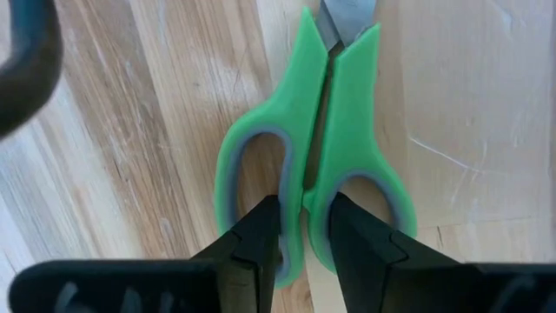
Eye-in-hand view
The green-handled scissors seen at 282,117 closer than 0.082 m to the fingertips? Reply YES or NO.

YES.

